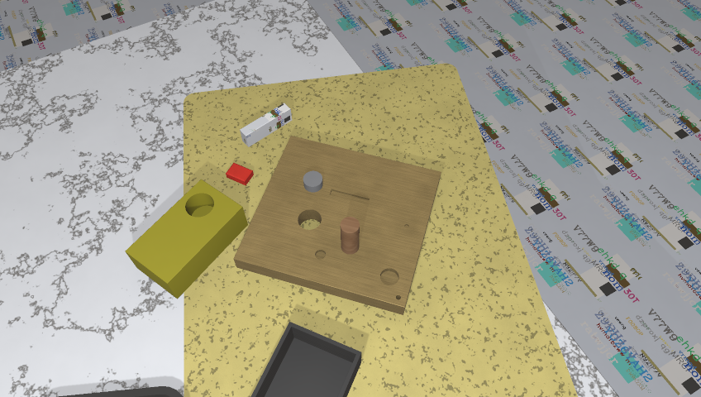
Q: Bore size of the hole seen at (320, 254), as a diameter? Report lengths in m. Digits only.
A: 0.013
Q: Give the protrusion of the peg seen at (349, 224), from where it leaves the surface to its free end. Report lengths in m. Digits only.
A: 0.051
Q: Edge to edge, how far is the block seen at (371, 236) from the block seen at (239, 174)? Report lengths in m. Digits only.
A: 0.033
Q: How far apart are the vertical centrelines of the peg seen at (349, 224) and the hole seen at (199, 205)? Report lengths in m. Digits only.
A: 0.190
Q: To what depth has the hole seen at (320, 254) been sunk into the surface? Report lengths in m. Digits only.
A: 0.005
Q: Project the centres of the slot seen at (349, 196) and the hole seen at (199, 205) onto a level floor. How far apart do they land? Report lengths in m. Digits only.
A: 0.185
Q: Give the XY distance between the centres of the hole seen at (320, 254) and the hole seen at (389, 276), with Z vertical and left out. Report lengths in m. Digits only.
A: 0.087
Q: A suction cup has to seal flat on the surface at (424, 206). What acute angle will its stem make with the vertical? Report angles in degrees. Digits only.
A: 0
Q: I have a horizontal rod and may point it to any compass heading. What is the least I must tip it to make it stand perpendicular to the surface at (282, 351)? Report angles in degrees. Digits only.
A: 3
